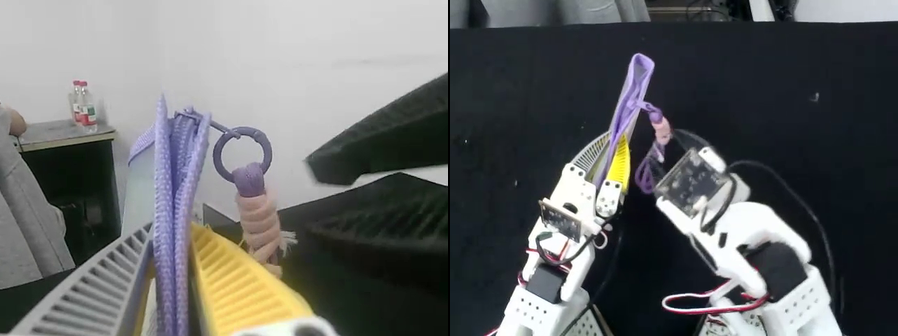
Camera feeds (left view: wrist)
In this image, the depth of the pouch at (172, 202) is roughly 4.5 inches.
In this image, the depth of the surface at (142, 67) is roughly 60.8 inches.
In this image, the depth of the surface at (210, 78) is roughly 47.1 inches.
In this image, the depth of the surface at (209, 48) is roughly 46.0 inches.
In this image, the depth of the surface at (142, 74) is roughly 61.1 inches.
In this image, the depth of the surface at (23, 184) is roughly 22.0 inches.
